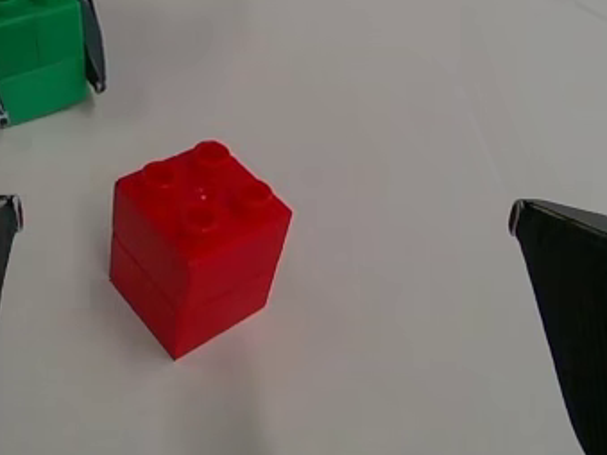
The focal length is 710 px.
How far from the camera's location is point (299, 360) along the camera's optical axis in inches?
7.41

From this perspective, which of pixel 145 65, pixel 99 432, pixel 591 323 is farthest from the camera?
pixel 145 65

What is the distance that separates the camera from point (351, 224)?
8.79 inches

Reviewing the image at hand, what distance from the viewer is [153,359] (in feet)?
0.59

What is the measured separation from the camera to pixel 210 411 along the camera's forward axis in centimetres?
17.3

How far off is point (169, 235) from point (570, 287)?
3.50 inches

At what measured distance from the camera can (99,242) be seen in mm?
199

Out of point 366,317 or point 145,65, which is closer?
point 366,317

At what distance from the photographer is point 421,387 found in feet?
0.62

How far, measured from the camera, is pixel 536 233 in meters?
0.10

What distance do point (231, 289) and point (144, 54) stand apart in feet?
0.43

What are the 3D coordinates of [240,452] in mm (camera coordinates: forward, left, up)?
(168, 15, -52)

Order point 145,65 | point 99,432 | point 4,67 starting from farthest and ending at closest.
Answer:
point 145,65 → point 4,67 → point 99,432

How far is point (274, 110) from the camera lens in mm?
255

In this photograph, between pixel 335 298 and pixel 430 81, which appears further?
pixel 430 81

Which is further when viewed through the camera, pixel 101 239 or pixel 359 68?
pixel 359 68

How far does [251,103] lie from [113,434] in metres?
0.13

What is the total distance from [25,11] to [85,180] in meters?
0.06

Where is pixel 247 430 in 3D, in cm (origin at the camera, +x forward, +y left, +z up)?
(17.2, 1.3, -4.8)

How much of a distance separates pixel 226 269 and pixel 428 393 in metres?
0.06

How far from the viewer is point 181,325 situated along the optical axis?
168 millimetres

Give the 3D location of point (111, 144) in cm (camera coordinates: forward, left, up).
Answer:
(22.8, 6.3, 2.8)

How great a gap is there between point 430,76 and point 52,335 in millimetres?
188
